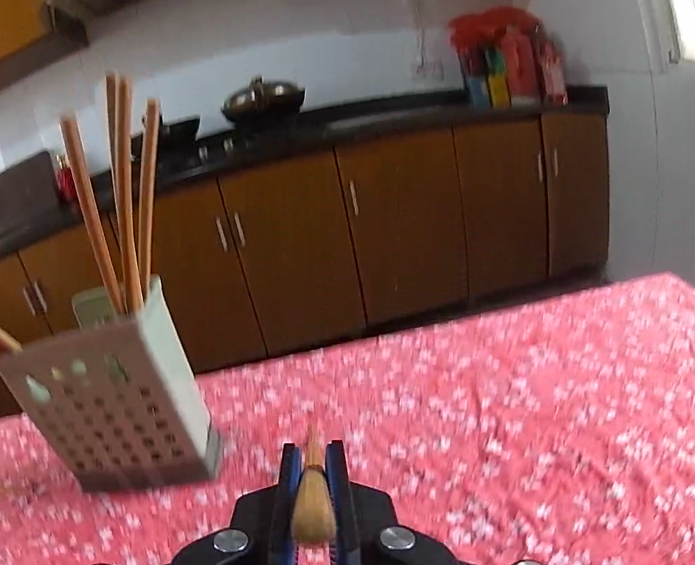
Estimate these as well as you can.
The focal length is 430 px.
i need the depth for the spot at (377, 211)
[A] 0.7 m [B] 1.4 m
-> B
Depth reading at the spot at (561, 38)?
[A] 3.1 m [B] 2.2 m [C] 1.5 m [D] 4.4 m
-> C
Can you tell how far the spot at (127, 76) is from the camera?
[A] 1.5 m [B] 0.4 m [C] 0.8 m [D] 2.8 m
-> A
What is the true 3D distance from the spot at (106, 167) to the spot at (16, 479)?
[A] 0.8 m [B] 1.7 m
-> B
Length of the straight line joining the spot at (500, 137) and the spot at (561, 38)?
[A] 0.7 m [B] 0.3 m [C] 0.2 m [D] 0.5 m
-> A
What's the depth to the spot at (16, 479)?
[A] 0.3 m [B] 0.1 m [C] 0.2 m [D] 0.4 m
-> A
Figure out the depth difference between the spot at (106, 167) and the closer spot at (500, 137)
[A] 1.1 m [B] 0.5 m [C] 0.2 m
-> C
